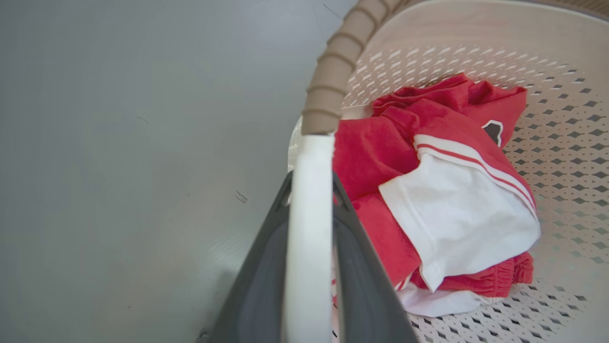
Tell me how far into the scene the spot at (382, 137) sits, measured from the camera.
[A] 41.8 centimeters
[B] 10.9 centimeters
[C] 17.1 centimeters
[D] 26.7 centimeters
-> [C]
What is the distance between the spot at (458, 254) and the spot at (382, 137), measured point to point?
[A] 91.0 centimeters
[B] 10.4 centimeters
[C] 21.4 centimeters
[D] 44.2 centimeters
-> [B]
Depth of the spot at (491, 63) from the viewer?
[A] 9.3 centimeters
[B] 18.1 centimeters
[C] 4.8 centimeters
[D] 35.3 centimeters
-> [B]
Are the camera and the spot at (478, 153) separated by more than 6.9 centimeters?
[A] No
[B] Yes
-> [B]
